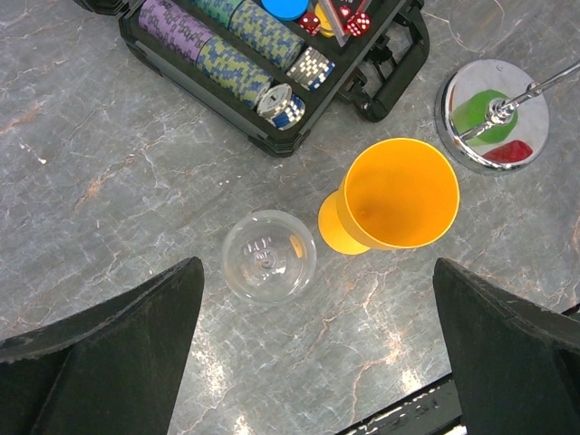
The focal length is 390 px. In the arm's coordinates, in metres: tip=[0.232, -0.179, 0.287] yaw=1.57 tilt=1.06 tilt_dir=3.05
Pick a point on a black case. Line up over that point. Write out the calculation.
Black case: pixel (365, 49)
Spot straight below the gripper: (292, 276)
Gap right in the image ≈ 0.083 m
Gap up in the image ≈ 0.238 m
Image right, in the arm's axes = (cos(yaw), sin(yaw)) = (cos(1.57), sin(1.57)) = (0.001, 1.000)
Image up, in the arm's axes = (-sin(yaw), cos(yaw)) = (-1.000, 0.001)
Move = gap right × image right + gap up × image up = 0.083 × (0.001, 1.000) + 0.238 × (-1.000, 0.001) = (-0.238, 0.083) m
Goal = tip + move = (0.232, -0.179) + (-0.238, 0.083) = (-0.006, -0.096) m
Length of the move = √((-0.238)² + 0.083²) = 0.252 m
Already lined up (within 0.02 m)? 0.252 ≥ 0.02, so no
